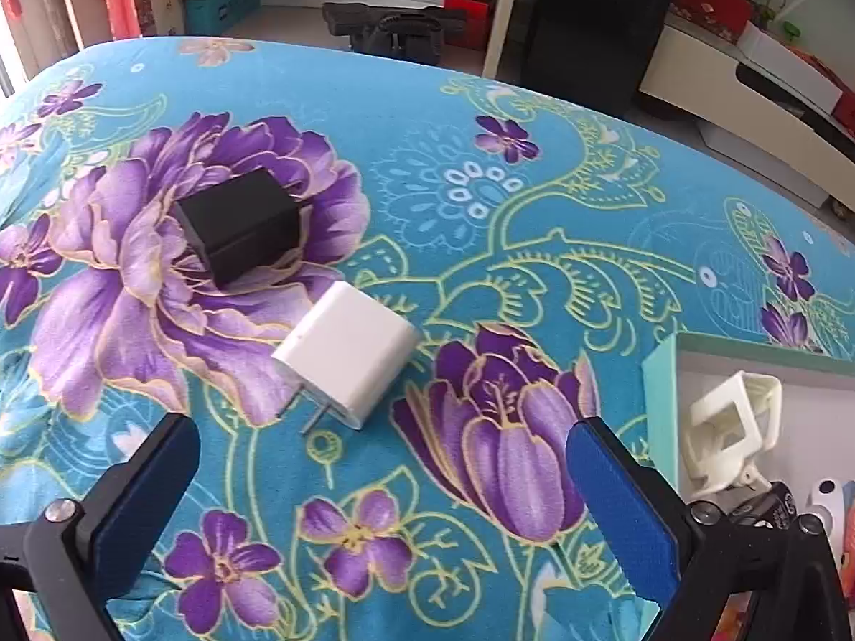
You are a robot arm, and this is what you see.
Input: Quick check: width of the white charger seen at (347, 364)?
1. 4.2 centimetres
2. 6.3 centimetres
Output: 1. 4.2 centimetres
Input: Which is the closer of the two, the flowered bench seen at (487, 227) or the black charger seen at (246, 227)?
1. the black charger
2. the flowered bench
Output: 1. the black charger
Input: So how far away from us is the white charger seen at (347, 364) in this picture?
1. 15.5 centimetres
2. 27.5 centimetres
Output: 1. 15.5 centimetres
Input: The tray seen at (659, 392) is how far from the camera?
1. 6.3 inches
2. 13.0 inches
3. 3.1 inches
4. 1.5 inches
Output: 1. 6.3 inches
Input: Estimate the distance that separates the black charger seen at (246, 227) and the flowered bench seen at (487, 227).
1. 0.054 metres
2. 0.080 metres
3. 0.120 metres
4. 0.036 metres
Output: 3. 0.120 metres
